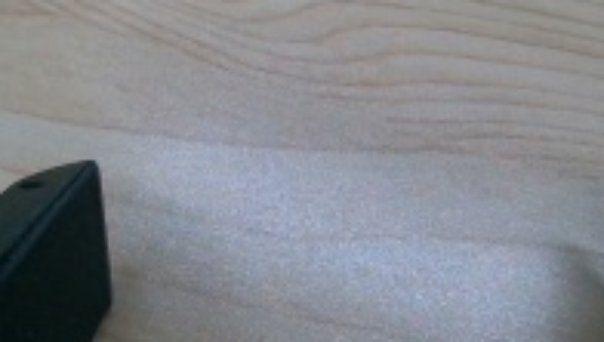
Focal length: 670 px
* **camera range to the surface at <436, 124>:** 0.115 meters
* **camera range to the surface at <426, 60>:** 0.122 meters
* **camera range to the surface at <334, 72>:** 0.121 meters
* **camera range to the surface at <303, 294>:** 0.101 meters
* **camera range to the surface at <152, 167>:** 0.112 meters
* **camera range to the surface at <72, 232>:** 0.080 meters
